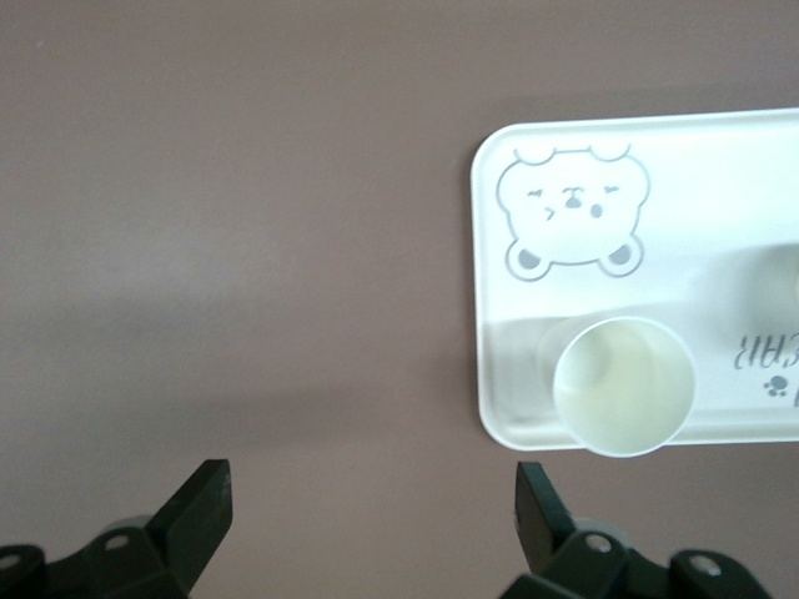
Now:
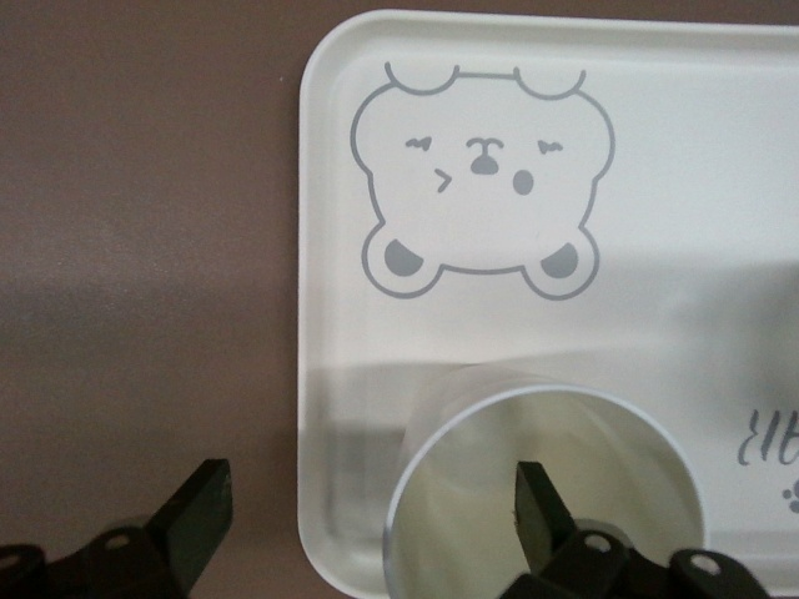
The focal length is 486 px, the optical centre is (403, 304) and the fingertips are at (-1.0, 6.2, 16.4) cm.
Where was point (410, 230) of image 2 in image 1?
[532, 242]
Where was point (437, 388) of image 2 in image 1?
[552, 331]
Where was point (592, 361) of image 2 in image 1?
[641, 311]
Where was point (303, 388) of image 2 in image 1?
[480, 335]
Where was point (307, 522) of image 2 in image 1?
[485, 410]
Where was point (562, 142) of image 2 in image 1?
[618, 186]
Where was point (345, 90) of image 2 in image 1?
[492, 167]
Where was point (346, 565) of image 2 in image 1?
[506, 434]
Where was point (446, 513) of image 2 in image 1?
[561, 403]
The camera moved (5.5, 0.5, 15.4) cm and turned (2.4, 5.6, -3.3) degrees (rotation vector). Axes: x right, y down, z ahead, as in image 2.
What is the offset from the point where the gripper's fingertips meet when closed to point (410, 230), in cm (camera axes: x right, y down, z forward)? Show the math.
In image 1: (532, 242)
Lens distortion: small
Corrected for the turn = (532, 242) rotated by (-2.4, -5.6, 3.3) degrees = (485, 270)
Parallax in x = 485 − 410 = 75 px
Pixels from centre = 485 − 403 = 82 px
Depth = (focal length × move right − pixels from centre × move ahead) ÷ parallax = (486 × 5.5 − 82 × 15.4) ÷ 75 = (2673 − 1262.8) ÷ 75 = 1410.2 ÷ 75 = 18.8 cm
Right of the camera = (x − centre x) × depth ÷ focal length = (410 − 403) × 18.8 ÷ 486 = 0.3 cm
Down from the camera = (y − centre y) × depth ÷ focal length = (230 − 304) × 18.8 ÷ 486 = -2.9 cm
Offset = (right, down, depth) − fingertips = (0.3, -2.9, 18.8) − (-1.0, 6.2, 16.4) = (1.3, -9.1, 2.4) cm
Is that point where the fingertips would close? no
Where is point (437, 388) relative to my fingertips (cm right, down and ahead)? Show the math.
In image 1: (552, 331)
Lens distortion: small
Corrected for the turn = (552, 331) rotated by (-2.4, -5.6, 3.3) degrees = (500, 358)
Parallax in x = 500 − 437 = 63 px
Pixels from centre = 500 − 403 = 97 px
Depth = (focal length × move right − pixels from centre × move ahead) ÷ parallax = (486 × 5.5 − 97 × 15.4) ÷ 63 = (2673 − 1493.8) ÷ 63 = 1179.2 ÷ 63 = 18.7 cm
Right of the camera = (x − centre x) × depth ÷ focal length = (437 − 403) × 18.7 ÷ 486 = 1.3 cm
Down from the camera = (y − centre y) × depth ÷ focal length = (388 − 304) × 18.7 ÷ 486 = 3.2 cm
Offset = (right, down, depth) − fingertips = (1.3, 3.2, 18.7) − (-1.0, 6.2, 16.4) = (2.3, -3.0, 2.3) cm
Is that point where the fingertips would close? no
